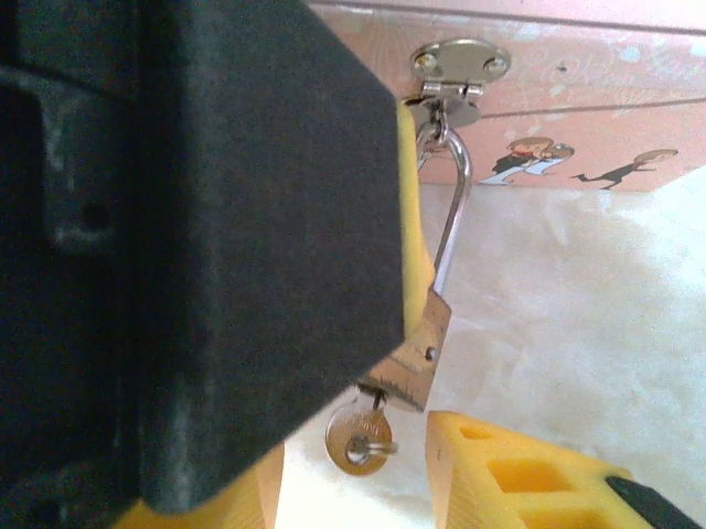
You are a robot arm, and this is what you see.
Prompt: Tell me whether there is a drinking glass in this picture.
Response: No, there is no drinking glass in view.

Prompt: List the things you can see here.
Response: Pink box with a metal hasp, padlock, key, black and yellow gripper parts, pale surface

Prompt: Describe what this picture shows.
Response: A padlock with a key in it hangs from the metal hasp of a pink box decorated with cartoon figures, with black and yellow gripper parts in the foreground.

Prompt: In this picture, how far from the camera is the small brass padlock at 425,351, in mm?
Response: 93 millimetres

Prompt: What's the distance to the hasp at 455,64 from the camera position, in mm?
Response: 95 millimetres

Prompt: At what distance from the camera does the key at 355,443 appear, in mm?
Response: 86 millimetres

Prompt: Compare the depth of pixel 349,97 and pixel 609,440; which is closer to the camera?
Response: pixel 349,97

